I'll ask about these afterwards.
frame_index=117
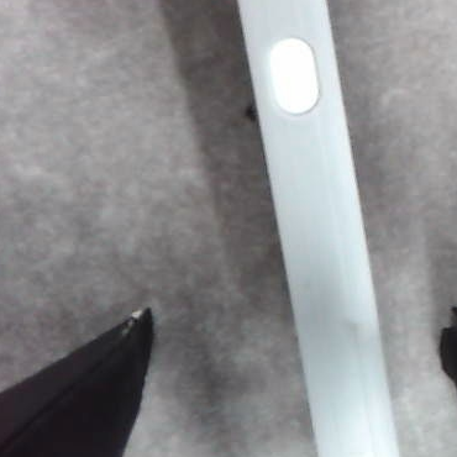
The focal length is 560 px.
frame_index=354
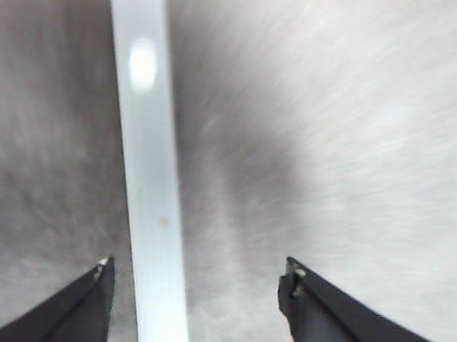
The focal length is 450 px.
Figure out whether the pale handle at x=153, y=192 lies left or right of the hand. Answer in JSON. {"answer": "left"}
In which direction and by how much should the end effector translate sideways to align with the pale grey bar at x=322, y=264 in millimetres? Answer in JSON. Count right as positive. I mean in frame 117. {"right_mm": 5}
